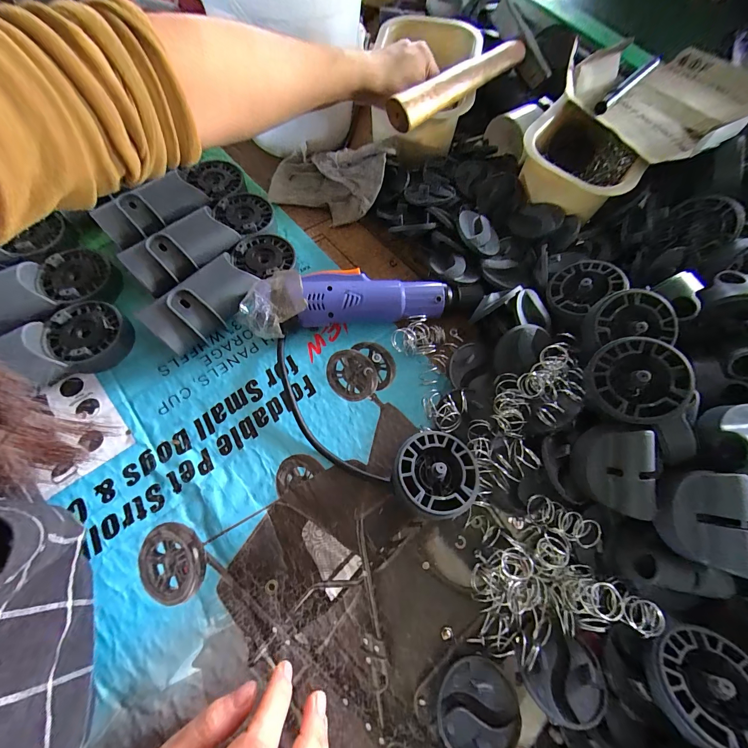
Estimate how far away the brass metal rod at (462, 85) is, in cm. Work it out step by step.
Edge pixels: (389, 122), (521, 40)
True span ≈ 17.2 cm
Apparent span = √((521 − 389)² + (122 − 40)²) = 155 px
Focal length ≈ 330 px
Depth = focal length × true span ÷ apparent span = 330 × 17.2 ÷ 155 = 36.6 cm
